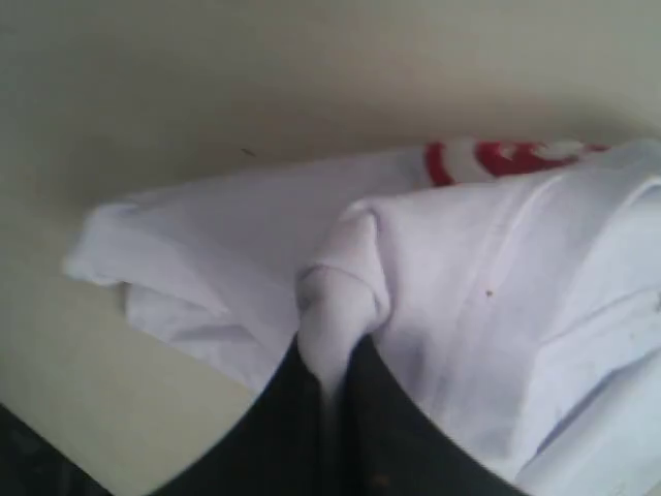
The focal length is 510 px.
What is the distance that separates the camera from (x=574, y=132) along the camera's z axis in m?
0.299

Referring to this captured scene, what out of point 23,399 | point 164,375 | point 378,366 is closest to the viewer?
point 378,366

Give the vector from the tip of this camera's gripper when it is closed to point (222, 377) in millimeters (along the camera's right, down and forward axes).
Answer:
(-85, 84, 281)

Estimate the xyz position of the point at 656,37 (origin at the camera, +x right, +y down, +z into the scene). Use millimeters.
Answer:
(180, -104, 281)

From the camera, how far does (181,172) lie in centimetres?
42.1

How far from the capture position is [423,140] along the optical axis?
0.336 metres

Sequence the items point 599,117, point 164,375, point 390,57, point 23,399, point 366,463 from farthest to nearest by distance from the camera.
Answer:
point 23,399 → point 164,375 → point 390,57 → point 599,117 → point 366,463

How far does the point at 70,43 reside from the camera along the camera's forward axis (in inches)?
18.41

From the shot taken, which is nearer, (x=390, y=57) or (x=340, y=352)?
(x=340, y=352)

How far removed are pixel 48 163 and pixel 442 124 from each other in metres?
0.374

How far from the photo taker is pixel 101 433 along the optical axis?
458 millimetres

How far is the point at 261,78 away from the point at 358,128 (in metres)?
0.090

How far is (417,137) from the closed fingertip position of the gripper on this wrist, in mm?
244

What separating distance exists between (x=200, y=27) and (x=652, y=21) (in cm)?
30.9

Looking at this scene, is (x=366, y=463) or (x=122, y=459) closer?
(x=366, y=463)

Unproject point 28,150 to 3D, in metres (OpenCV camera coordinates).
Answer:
(-0.291, -0.075, 0.498)

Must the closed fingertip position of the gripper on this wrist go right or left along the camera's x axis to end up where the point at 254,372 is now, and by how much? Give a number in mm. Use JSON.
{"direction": "left", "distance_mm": 56}

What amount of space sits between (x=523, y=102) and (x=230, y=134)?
0.214m

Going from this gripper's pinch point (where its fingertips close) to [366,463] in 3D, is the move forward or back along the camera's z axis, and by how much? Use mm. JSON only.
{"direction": "back", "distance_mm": 51}

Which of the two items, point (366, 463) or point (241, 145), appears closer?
point (366, 463)

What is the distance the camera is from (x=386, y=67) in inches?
13.61

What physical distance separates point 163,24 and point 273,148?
0.148 m

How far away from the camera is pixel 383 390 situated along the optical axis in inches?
3.51

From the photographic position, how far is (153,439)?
43.1cm

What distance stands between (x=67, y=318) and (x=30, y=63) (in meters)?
0.246

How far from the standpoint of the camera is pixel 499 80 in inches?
12.43

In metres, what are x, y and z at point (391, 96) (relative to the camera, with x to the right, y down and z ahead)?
(0.043, -0.089, 0.345)
